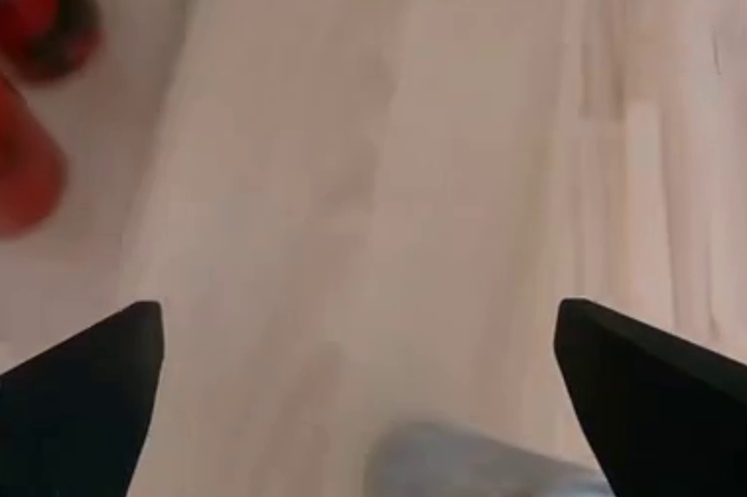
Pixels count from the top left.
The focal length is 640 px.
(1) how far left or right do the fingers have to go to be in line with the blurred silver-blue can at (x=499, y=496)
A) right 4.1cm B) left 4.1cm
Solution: A)
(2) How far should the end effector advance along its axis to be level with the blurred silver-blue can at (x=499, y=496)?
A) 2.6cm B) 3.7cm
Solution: B)
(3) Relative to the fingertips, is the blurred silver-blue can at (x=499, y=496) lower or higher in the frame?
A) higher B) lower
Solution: B)
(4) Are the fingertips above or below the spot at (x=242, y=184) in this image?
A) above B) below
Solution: B)
